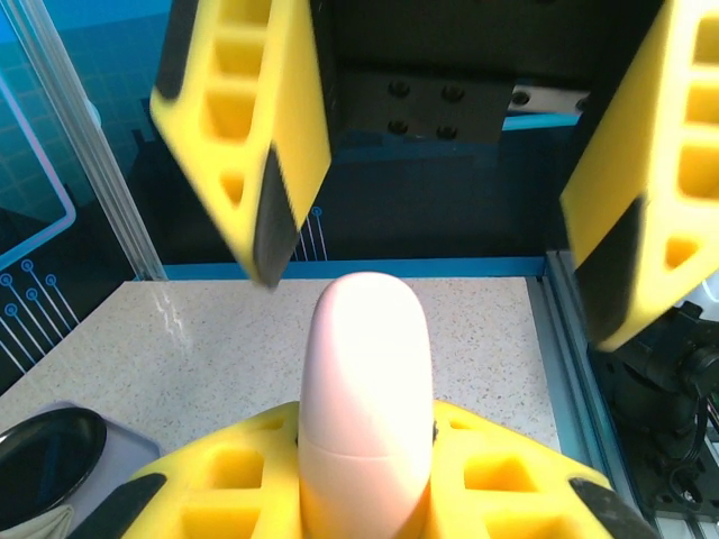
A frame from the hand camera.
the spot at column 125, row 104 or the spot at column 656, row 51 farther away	spot at column 125, row 104
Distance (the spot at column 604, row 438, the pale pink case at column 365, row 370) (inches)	17.6
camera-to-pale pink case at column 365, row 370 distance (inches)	2.3
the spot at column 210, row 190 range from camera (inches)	3.1
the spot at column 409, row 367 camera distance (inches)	2.4
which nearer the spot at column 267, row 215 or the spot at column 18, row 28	spot at column 267, row 215
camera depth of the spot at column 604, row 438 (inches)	16.2
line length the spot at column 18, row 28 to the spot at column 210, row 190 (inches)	30.7
